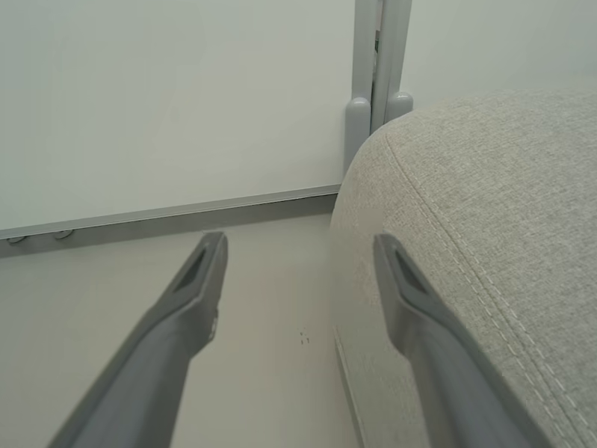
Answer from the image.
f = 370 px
Measured in 3D, the distance from the point at (x=479, y=228) to the point at (x=138, y=40) is 47.0 centimeters.
In the real scene, the point at (x=346, y=60) and the point at (x=5, y=45) are separated by 45.2 centimeters, point to point.
Measured from the camera, the point at (x=7, y=375) is 49.8 centimeters away.
The camera is separated from the point at (x=479, y=228) by 20.0 centimeters.
distance from the point at (x=249, y=272) to the point at (x=3, y=47) is roughly 46.2 centimeters
